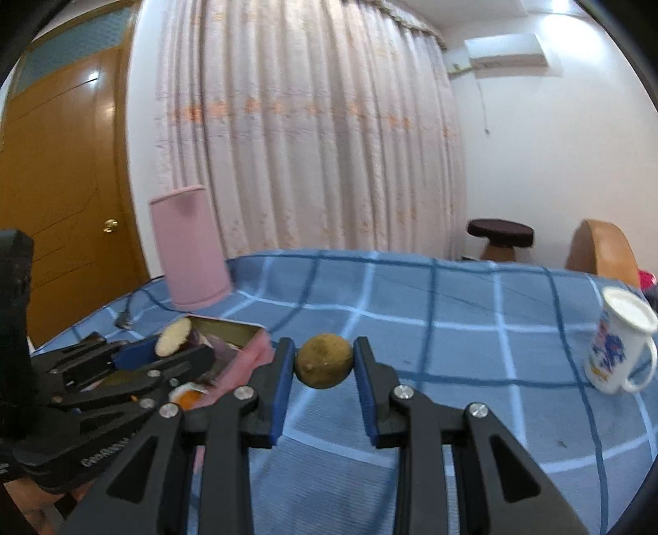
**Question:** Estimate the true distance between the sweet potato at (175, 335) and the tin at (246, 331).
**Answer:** Roughly 139 mm.

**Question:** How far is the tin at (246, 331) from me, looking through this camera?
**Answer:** Roughly 279 mm.

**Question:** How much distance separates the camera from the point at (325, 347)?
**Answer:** Roughly 111 mm.

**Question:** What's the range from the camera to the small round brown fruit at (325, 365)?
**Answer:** Roughly 107 mm.

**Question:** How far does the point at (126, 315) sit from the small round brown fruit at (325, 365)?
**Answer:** Roughly 477 mm.

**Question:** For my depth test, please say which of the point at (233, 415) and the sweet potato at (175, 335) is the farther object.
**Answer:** The sweet potato at (175, 335).

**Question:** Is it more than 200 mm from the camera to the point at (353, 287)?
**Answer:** Yes.

